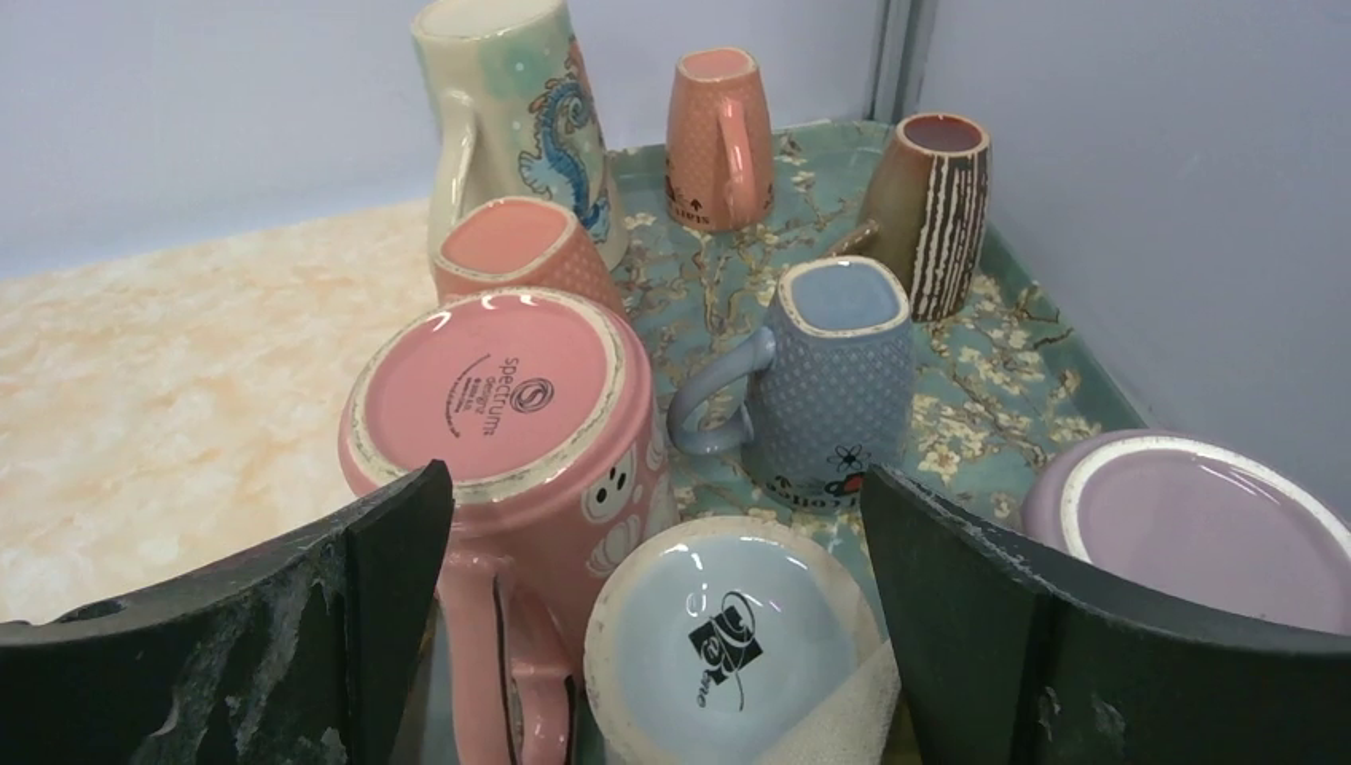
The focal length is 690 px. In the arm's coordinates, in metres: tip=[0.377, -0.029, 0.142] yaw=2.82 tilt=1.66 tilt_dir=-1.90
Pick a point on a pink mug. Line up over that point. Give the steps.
Pink mug: pixel (518, 246)
Spot straight below the gripper: (670, 555)
Gap right in the picture ~ -0.055 m
Gap up in the picture ~ 0.128 m
Picture right, in the arm's axes = (cos(yaw), sin(yaw)) = (cos(2.82), sin(2.82)) = (-0.949, 0.316)
Picture up, in the arm's axes = (-sin(yaw), cos(yaw)) = (-0.316, -0.949)
Move = gap right * picture right + gap up * picture up = -0.055 * (-0.949, 0.316) + 0.128 * (-0.316, -0.949) = (0.012, -0.139) m
New position = tip + move = (0.377, -0.029) + (0.012, -0.139) = (0.389, -0.168) m
Distance to move = sqrt(0.012**2 + (-0.139)**2) = 0.140 m
Lined up already (within 0.02 m)? 0.140 >= 0.02, so no
